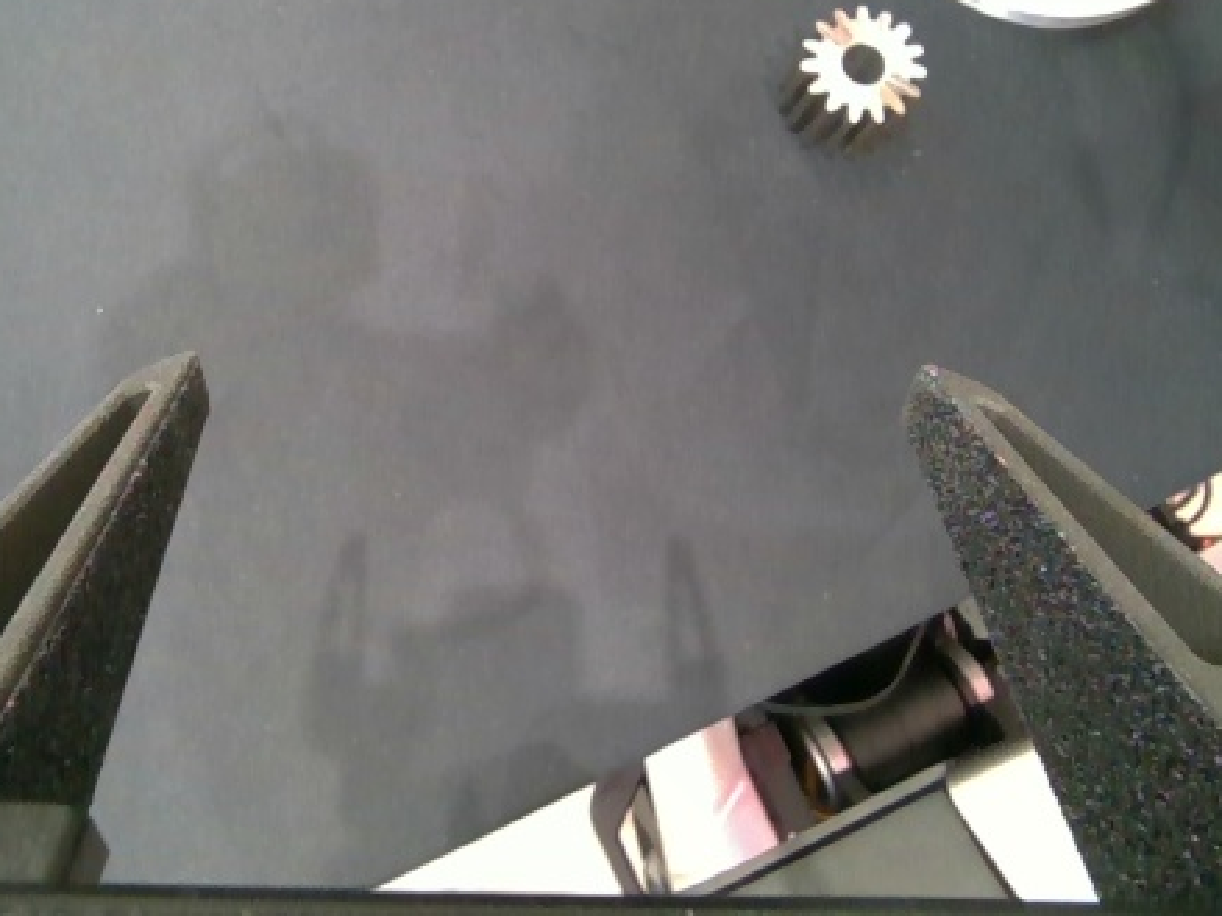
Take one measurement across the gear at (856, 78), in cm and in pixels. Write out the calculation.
Physical span ≈ 3.7 cm
Edges: (805, 58), (906, 99)
Span in the image = √((906 − 805)² + (99 − 58)²) = 109 px
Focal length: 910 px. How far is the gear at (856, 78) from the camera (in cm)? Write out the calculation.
Depth = focal length × physical span ÷ span in the image = 910 × 3.7 ÷ 109 = 30.9 cm
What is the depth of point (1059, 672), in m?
0.092
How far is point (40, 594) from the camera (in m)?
0.081
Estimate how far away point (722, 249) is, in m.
0.321
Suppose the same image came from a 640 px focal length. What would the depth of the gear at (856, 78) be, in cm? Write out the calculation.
Depth = focal length × physical span ÷ span in the image = 640 × 3.7 ÷ 109 = 21.7 cm
